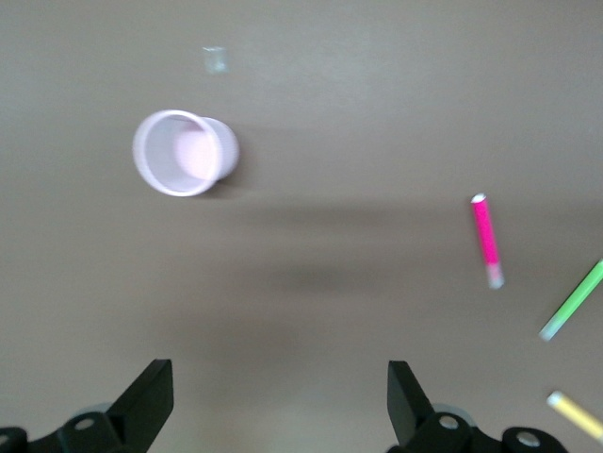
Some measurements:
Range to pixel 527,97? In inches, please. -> Pixel 527,97 sits about 17.0 in away.
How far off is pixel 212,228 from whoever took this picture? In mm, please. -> Depth: 496 mm.
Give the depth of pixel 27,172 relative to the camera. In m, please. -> 0.483 m from the camera.
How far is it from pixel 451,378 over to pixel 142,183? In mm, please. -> Around 528 mm.
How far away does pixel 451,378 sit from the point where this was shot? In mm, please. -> Looks like 551 mm.
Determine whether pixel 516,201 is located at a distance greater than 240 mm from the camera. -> Yes
